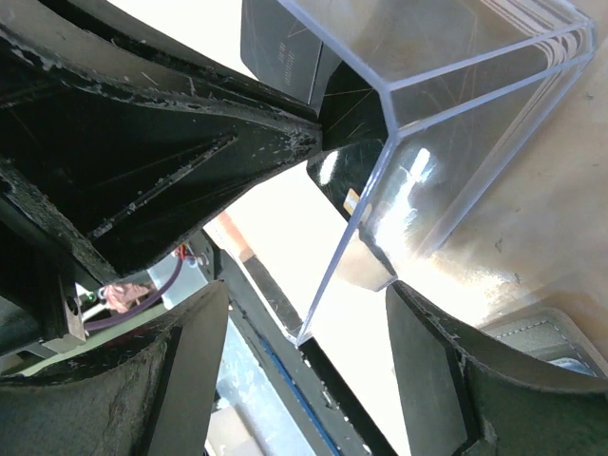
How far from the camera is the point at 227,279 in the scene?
404 mm

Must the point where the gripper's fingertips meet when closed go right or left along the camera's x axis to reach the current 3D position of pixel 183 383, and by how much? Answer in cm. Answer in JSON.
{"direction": "left", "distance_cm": 2.9}

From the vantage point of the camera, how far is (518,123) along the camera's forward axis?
0.330 feet

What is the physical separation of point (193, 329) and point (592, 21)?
114mm

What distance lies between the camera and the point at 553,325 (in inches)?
4.67

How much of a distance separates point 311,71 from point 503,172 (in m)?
0.080

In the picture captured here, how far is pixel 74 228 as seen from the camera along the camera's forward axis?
0.320ft

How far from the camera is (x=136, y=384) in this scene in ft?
0.236

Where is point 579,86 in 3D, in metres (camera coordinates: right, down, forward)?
(0.062, -0.032, 0.089)

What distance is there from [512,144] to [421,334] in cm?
5.5

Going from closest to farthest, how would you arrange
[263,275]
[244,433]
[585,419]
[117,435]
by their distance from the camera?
[585,419] < [117,435] < [263,275] < [244,433]

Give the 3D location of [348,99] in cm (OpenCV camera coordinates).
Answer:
(1.4, -4.1, 13.0)

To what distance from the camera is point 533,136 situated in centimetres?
10.2

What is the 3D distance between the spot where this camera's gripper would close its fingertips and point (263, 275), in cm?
17.8

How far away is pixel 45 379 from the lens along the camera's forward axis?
6.3cm

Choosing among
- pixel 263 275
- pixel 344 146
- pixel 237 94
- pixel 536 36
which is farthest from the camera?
pixel 263 275

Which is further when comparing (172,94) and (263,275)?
(263,275)

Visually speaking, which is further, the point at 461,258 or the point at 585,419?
the point at 461,258

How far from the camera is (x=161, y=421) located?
0.273 feet

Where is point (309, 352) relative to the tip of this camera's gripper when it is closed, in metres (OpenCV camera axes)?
(0.003, 0.073, 0.162)

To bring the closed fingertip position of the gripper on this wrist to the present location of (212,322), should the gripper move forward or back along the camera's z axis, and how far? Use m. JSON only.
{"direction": "back", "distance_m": 0.026}

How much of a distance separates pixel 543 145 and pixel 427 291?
7.8 centimetres

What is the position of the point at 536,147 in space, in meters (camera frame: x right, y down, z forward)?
(0.060, -0.021, 0.103)

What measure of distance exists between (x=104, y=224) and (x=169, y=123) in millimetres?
31

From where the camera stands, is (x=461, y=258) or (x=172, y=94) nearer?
(x=172, y=94)

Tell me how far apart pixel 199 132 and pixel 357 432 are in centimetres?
26.1

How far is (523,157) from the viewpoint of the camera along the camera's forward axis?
107mm
